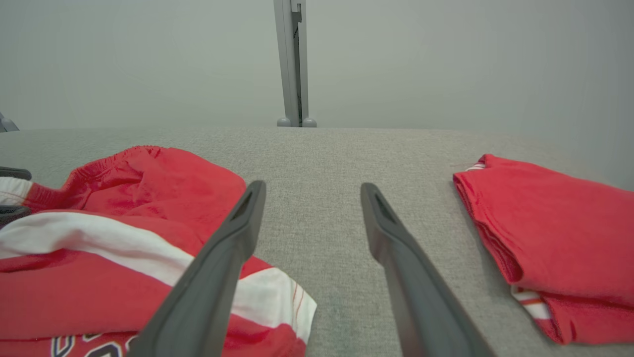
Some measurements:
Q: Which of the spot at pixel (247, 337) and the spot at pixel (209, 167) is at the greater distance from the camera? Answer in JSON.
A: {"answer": "spot at pixel (209, 167)"}
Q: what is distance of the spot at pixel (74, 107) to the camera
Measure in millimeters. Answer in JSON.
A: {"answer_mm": 704}
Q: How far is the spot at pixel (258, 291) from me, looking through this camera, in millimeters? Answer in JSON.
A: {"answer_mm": 140}
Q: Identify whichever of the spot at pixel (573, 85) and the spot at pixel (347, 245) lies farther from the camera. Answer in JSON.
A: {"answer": "spot at pixel (573, 85)"}
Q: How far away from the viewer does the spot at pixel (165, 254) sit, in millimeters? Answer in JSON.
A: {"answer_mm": 134}
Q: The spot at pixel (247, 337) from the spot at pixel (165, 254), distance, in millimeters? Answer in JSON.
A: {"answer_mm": 64}
